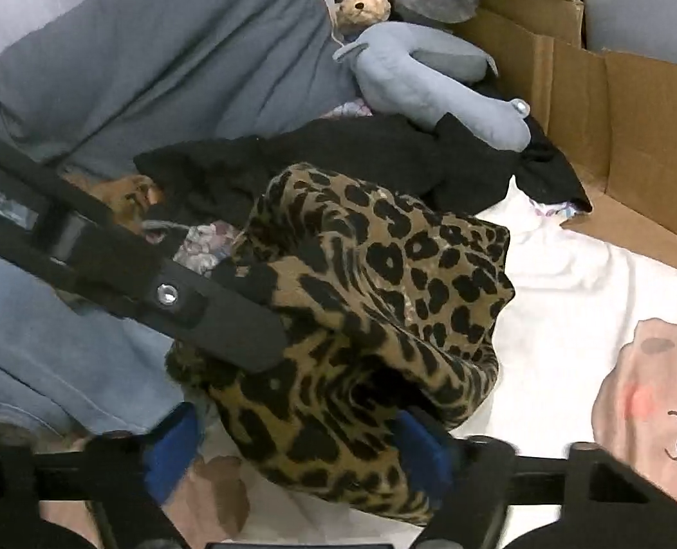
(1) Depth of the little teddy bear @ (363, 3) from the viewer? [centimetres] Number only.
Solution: 63.9
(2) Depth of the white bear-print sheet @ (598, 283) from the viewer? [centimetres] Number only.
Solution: 44.6
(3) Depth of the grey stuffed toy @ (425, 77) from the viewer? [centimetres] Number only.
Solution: 55.5
